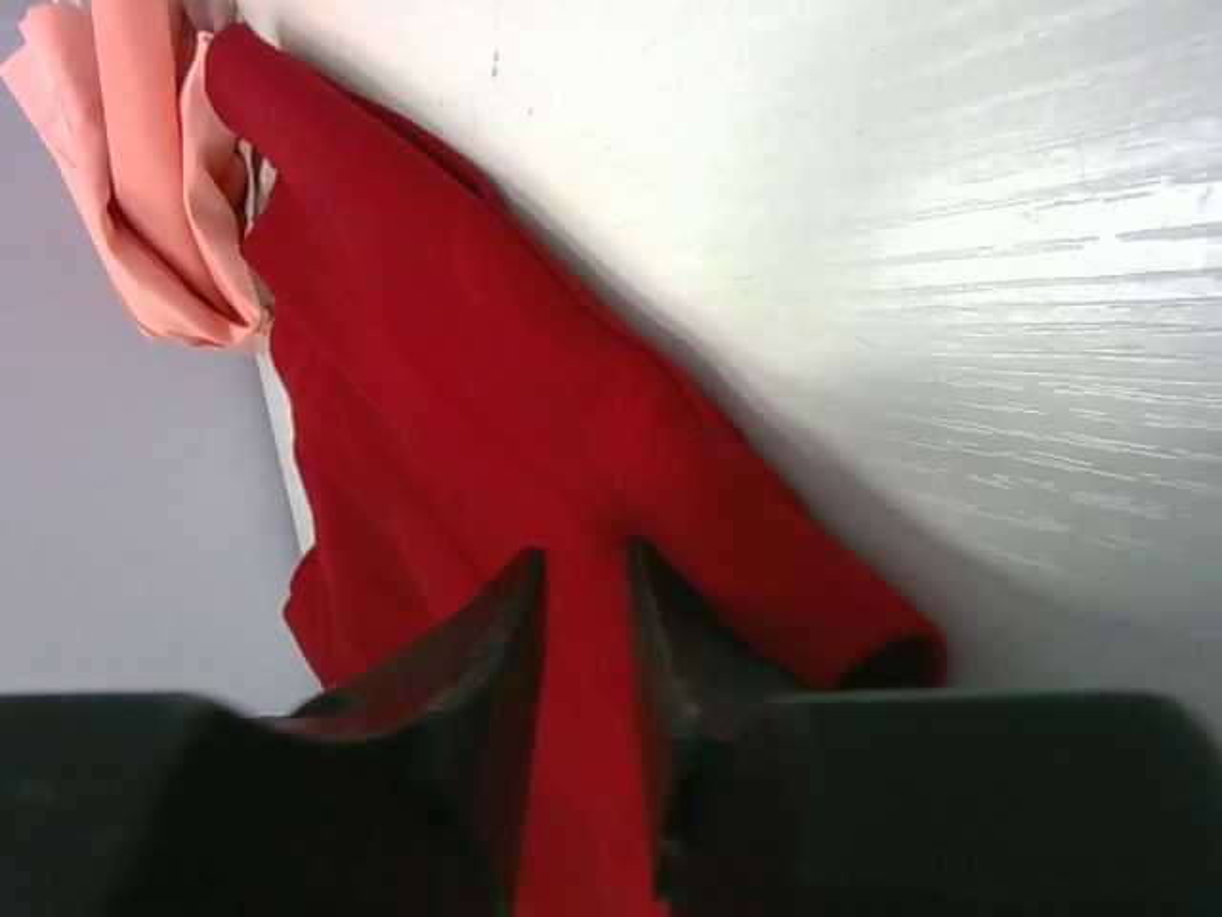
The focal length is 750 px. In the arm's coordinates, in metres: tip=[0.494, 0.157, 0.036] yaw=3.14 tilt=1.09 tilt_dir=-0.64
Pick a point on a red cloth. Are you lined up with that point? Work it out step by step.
Red cloth: at (482, 415)
Going straight down, the gripper lands at: (620, 553)
Offset right in the picture ≈ -0.060 m
Offset up in the picture ≈ 0.017 m
Picture right, in the arm's axes = (cos(yaw), sin(yaw)) = (cos(3.14), sin(3.14)) = (-1.000, 0.002)
Picture up, in the arm's axes = (-sin(yaw), cos(yaw)) = (-0.002, -1.000)
Move = offset right × picture right + offset up × picture up = -0.060 × (-1.000, 0.002) + 0.017 × (-0.002, -1.000) = (0.060, -0.017) m
New position = tip + move = (0.494, 0.157) + (0.060, -0.017) = (0.554, 0.140) m
Length of the move = √(0.060² + (-0.017)²) = 0.062 m
Lined up (within 0.02 m)? 0.062 ≥ 0.02, so no
